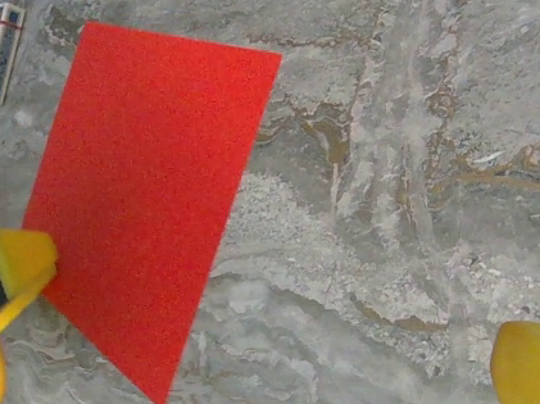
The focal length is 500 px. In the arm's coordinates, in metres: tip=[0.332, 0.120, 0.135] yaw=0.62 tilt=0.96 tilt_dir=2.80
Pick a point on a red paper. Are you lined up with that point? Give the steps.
Red paper: at (151, 141)
Where the gripper would land, going straight down: (455, 327)
Gap right in the picture ≈ -0.164 m
Gap up in the picture ≈ 0.108 m
Picture right, in the arm's axes = (cos(yaw), sin(yaw)) = (cos(0.62), sin(0.62)) = (0.814, 0.581)
Picture up, in the arm's axes = (-sin(yaw), cos(yaw)) = (-0.581, 0.814)
Move = gap right × picture right + gap up × picture up = -0.164 × (0.814, 0.581) + 0.108 × (-0.581, 0.814) = (-0.196, -0.007) m
Goal = tip + move = (0.332, 0.120) + (-0.196, -0.007) = (0.136, 0.113) m
Distance to move = √((-0.196)² + (-0.007)²) = 0.196 m
Lined up (within 0.02 m)? 0.196 ≥ 0.02, so no
